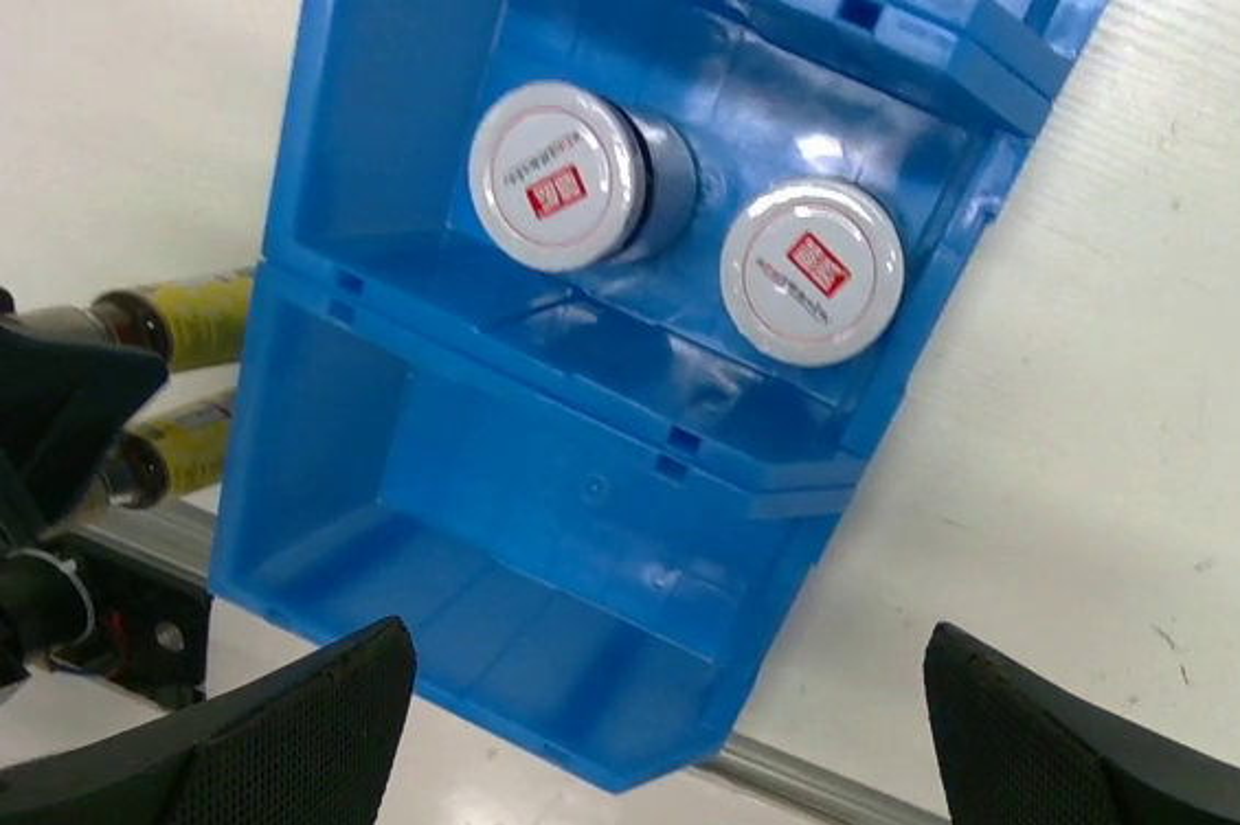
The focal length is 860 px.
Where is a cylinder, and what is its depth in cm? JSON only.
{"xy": [582, 181], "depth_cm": 28.9}
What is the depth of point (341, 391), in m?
0.384
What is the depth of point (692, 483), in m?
0.306
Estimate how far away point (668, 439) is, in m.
0.303
